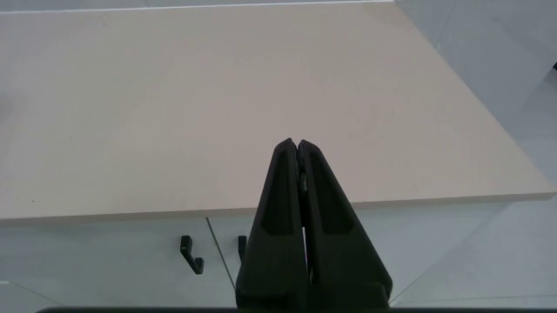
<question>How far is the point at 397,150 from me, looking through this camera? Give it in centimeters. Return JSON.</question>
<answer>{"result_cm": 38.8}</answer>
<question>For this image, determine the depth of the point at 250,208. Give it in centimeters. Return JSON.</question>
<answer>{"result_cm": 33.1}</answer>
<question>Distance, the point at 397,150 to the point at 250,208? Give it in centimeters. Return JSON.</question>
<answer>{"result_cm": 21.5}</answer>
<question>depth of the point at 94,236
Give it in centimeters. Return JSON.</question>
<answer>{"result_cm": 37.6}</answer>
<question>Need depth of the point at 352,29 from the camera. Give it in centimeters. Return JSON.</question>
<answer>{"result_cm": 61.7}</answer>
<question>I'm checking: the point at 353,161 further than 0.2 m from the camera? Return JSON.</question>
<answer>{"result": true}</answer>
